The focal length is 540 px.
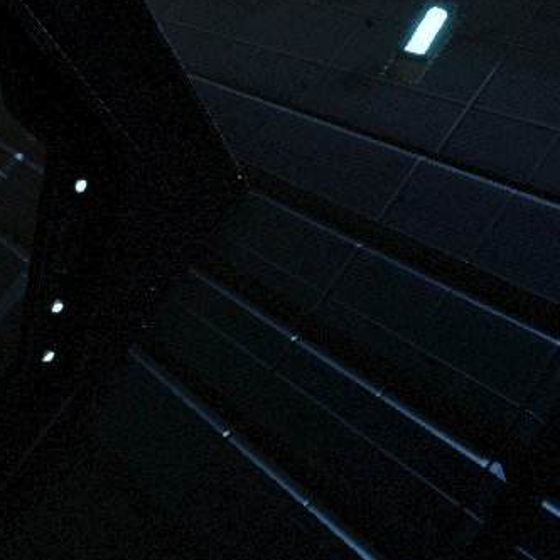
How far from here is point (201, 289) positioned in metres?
4.86

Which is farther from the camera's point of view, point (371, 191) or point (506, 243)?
point (371, 191)

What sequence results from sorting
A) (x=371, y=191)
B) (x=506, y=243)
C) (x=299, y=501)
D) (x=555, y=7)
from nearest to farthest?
(x=299, y=501)
(x=506, y=243)
(x=371, y=191)
(x=555, y=7)

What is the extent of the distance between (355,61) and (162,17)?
115 inches

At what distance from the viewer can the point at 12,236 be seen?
19.8ft

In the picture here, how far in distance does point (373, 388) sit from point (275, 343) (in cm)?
81

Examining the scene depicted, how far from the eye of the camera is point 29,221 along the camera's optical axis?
576cm

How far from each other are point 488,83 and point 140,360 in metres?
4.03

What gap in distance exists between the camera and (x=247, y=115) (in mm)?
5539

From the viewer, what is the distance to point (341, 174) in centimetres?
497

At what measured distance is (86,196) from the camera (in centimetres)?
377

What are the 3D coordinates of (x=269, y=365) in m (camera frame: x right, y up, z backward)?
(-0.12, -0.67, -4.43)

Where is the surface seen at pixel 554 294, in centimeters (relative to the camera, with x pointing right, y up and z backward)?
(183, -8, -416)

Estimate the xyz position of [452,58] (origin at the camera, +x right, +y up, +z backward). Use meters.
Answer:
(1.62, 2.16, -5.43)

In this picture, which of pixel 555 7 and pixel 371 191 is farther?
pixel 555 7

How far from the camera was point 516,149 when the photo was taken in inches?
193

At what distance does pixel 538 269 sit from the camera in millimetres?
4253

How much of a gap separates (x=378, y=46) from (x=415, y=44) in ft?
1.34

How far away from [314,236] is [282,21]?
10.1 ft

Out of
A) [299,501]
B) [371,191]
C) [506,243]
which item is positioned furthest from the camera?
[371,191]

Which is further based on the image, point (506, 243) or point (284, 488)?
point (506, 243)

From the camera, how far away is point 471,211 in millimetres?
4541

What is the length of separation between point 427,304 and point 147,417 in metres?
2.40
